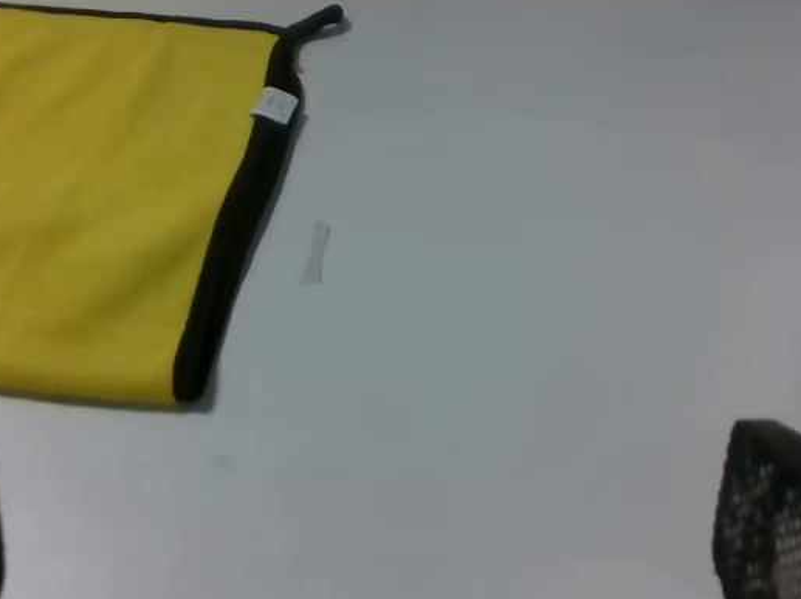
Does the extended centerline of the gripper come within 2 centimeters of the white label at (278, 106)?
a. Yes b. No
b.
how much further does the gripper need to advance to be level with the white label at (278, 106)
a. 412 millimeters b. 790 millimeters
a.
